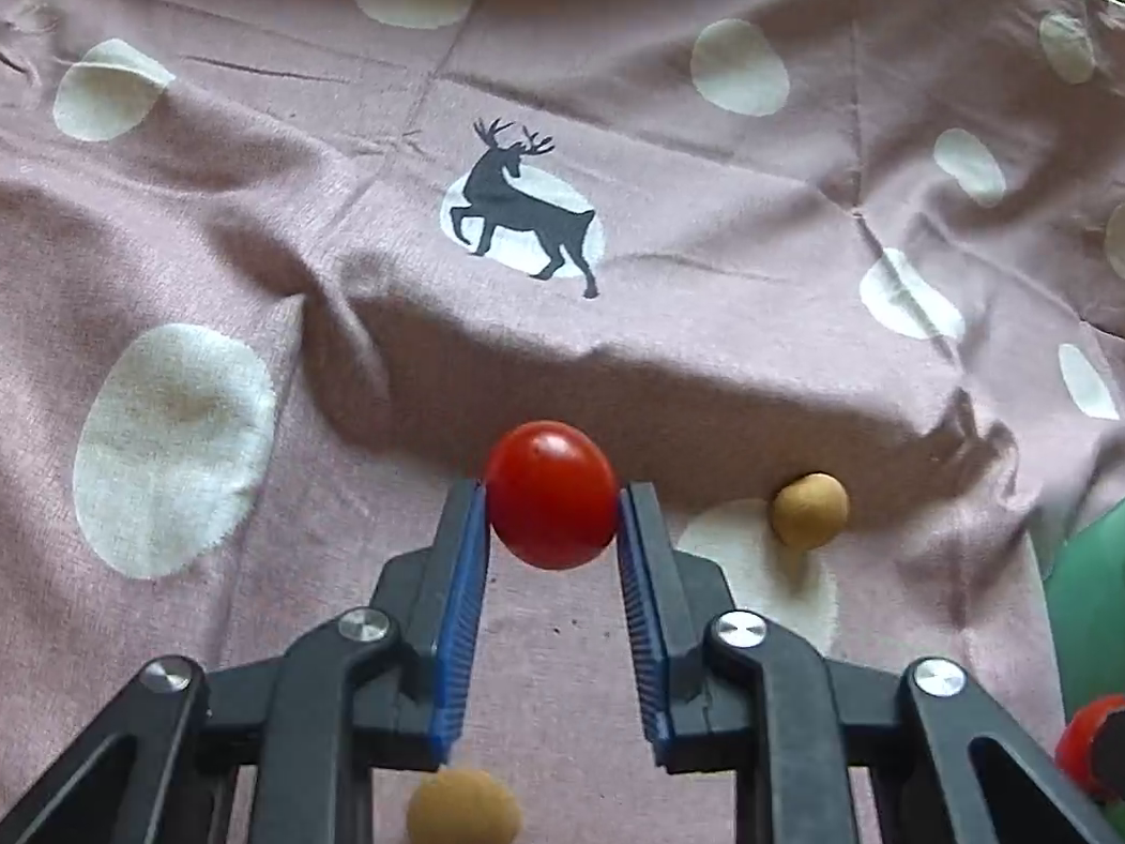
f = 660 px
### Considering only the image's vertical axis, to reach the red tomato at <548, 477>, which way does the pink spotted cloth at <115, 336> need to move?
down

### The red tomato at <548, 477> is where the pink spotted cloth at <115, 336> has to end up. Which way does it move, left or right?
right

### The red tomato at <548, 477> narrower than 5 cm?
Yes

